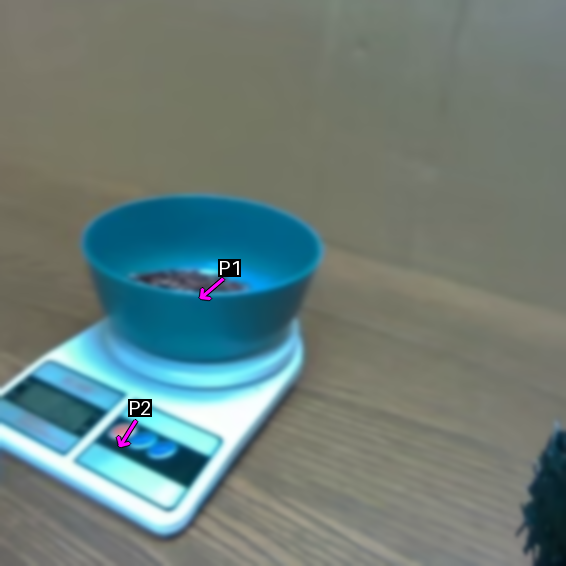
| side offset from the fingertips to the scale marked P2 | Left 8.8cm. |
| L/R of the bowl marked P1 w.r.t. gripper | Left. |
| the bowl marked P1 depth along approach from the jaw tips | 21.2cm. |
